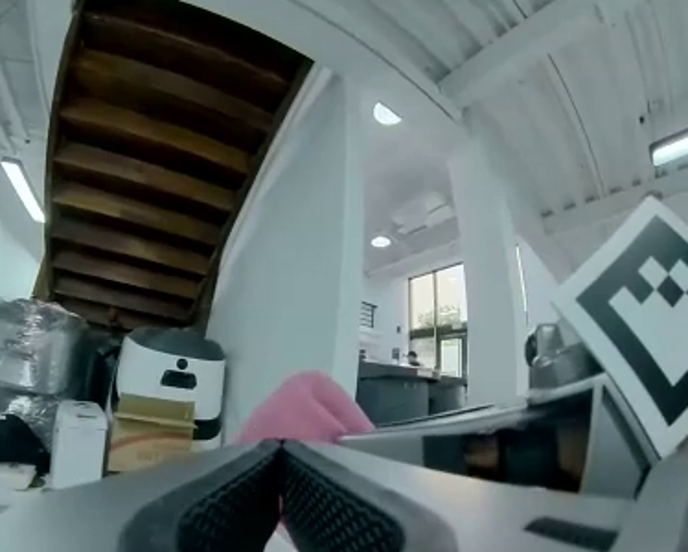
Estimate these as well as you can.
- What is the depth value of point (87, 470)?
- 516 mm
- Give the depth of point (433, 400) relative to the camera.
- 1406 mm
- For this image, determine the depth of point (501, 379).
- 1182 mm
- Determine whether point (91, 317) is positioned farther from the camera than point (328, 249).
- yes
